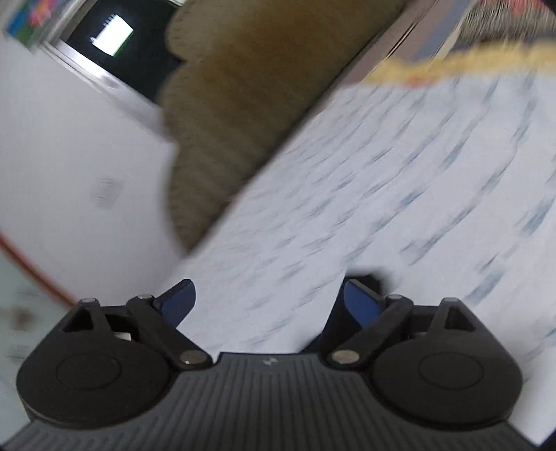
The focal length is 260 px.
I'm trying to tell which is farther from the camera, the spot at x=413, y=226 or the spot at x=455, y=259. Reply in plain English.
The spot at x=413, y=226 is deeper.

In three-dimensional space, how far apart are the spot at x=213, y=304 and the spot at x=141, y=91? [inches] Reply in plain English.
Close to 50.0 in.

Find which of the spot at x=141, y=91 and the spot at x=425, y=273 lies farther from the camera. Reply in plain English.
That's the spot at x=141, y=91.

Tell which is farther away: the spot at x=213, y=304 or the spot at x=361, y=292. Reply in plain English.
That would be the spot at x=213, y=304.

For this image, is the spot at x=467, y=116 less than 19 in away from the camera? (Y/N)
Y.

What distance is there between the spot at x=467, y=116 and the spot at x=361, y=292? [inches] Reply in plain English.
Roughly 9.3 in in a straight line.

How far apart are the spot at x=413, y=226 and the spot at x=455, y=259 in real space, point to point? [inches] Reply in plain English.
2.1 in

